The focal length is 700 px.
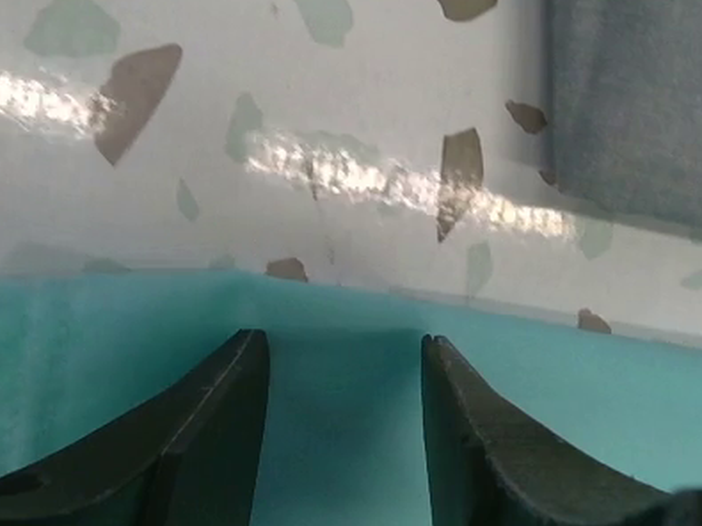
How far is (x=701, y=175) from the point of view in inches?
5.74

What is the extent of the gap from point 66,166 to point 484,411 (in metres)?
0.097

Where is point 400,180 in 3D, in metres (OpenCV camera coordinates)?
(0.011, -0.019, 0.158)

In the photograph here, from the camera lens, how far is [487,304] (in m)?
0.166

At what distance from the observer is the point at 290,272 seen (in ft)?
0.507

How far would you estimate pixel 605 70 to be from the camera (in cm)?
14.2

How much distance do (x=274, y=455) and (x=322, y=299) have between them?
0.036m

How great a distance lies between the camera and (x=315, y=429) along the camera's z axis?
15.5 cm

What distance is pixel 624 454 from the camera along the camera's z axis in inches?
6.86

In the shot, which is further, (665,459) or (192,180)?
(665,459)

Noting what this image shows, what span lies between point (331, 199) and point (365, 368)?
3.9cm

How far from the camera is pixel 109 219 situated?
0.145 meters

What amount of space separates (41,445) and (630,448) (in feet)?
0.450

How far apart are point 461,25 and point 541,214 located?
4.9 cm

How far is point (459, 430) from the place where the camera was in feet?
0.306

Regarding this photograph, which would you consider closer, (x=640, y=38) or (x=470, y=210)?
(x=640, y=38)

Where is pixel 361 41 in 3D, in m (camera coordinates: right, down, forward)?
(0.002, -0.049, 0.153)

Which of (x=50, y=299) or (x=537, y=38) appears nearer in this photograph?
(x=50, y=299)

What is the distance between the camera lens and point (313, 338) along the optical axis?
0.153 metres

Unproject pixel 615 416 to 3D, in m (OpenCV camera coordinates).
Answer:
(0.067, 0.039, 0.173)
